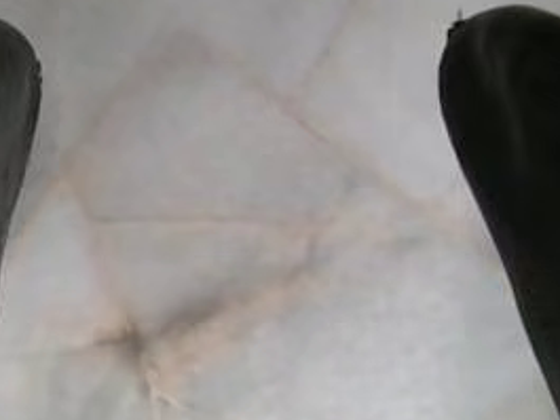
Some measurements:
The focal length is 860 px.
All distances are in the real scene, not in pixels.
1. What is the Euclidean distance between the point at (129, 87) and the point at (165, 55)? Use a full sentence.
The actual distance between the point at (129, 87) and the point at (165, 55) is close to 0.034 m.
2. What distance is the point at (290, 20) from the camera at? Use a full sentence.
In camera coordinates, the point at (290, 20) has a depth of 0.617 m.
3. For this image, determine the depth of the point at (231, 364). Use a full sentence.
Seen from the camera, the point at (231, 364) lies at a depth of 0.658 m.
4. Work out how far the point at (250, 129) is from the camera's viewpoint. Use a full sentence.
The depth at the point at (250, 129) is 0.627 m.
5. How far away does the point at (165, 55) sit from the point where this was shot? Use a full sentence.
Relative to the camera, the point at (165, 55) sits at a depth of 0.604 m.
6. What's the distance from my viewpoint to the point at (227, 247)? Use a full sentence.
The range from the camera to the point at (227, 247) is 0.641 m.
